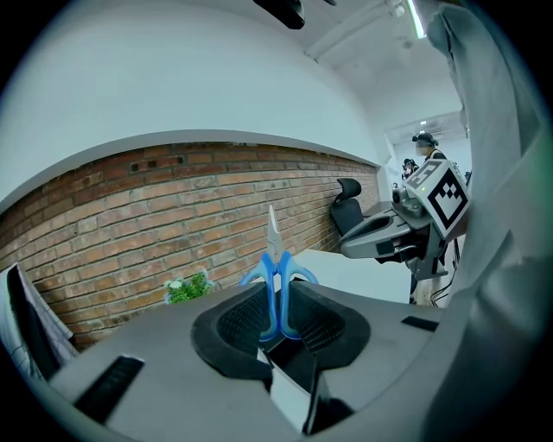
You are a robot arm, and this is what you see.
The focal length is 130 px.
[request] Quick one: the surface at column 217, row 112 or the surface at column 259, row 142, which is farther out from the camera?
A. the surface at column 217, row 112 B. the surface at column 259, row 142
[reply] B
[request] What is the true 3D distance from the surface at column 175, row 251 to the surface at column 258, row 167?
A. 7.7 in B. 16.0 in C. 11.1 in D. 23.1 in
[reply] D
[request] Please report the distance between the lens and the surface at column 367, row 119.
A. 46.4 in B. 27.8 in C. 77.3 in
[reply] C
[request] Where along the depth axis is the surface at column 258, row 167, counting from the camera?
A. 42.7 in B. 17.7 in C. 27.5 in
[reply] C
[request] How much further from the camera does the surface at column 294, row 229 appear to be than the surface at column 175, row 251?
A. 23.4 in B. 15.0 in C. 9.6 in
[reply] B
